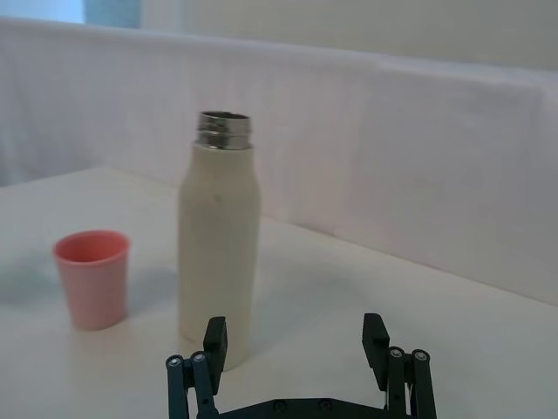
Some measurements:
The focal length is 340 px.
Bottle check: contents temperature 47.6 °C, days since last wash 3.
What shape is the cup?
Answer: It is a round, open-topped cup that tapers towards its base.
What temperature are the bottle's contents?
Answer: 47.6 °C
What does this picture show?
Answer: A pink cup and an open cream bottle stand on a white surface in front of a black two-fingered gripper.
Which one is more in the foreground, the spot at (x=302, y=57) or the cream-white thermos at (x=219, y=240)?
Answer: Going with the cream-white thermos at (x=219, y=240).
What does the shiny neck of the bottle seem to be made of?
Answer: Metal
The spot at (x=56, y=85) — depth in millimetres? Roughly is fine.
Answer: Roughly 767 mm from the viewpoint.
farther from camera: the spot at (x=98, y=334) or the spot at (x=495, y=209)?
Answer: The spot at (x=495, y=209) is deeper.
By how much does the camera's distance to the spot at (x=52, y=26) exceed its distance to the point at (x=91, y=276) in millimetres? Roughly is fine.
Answer: 408 mm.
